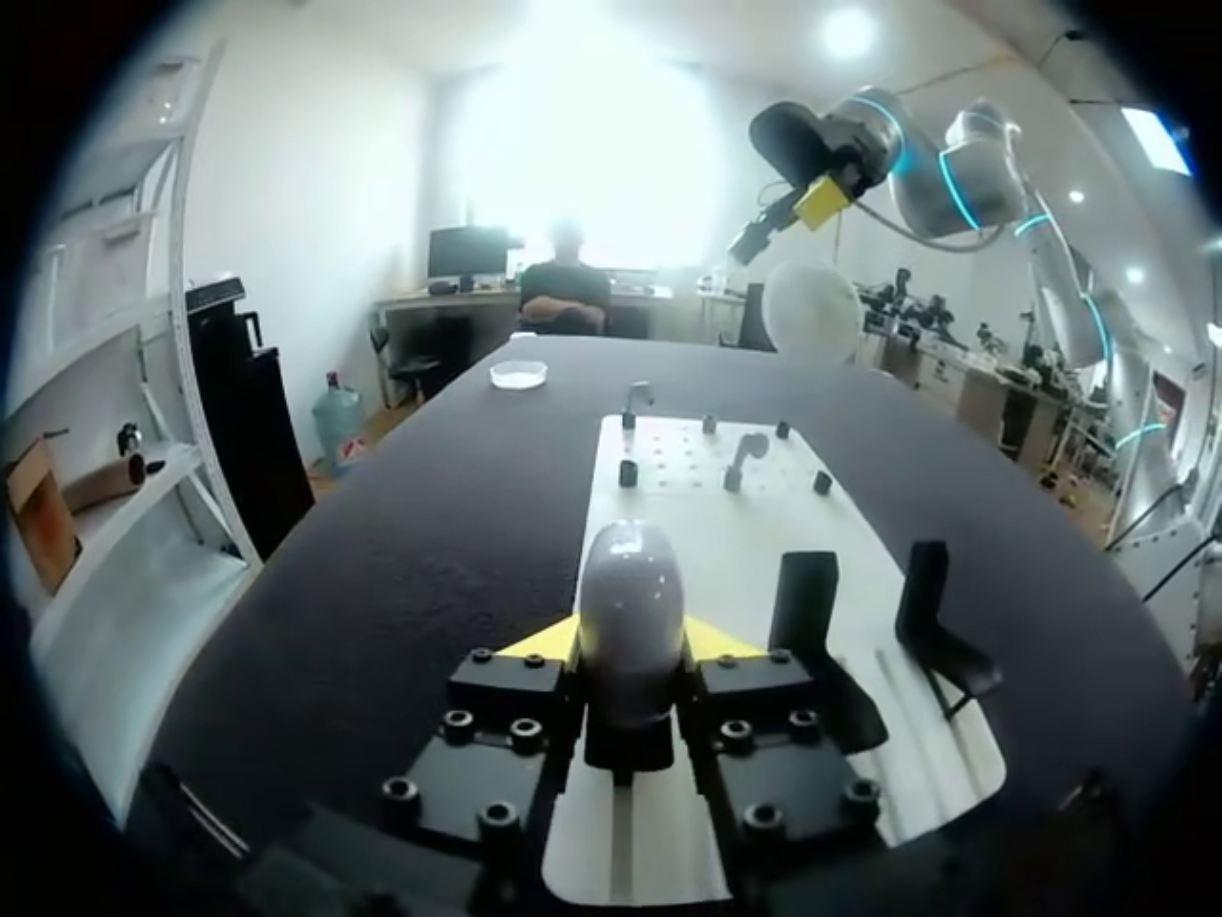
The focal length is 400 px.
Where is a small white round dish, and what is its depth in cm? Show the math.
Position in the image: (516, 373)
Endpoints: (491, 376), (545, 376)
Size in pixels = 545 − 491 = 54 px
Real size ≈ 5.8 cm
Depth = focal length × real size / size in pixels = 400 × 5.8 / 54 = 43.0 cm
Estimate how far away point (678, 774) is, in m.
0.09
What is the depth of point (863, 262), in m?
2.28
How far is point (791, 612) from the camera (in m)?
0.11
